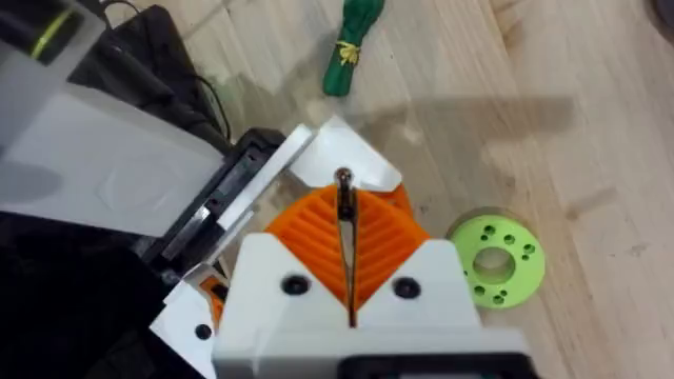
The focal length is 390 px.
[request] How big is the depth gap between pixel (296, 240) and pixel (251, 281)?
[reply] 0.024 metres
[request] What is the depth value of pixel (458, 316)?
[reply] 0.108 metres
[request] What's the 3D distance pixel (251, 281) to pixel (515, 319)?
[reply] 0.352 metres
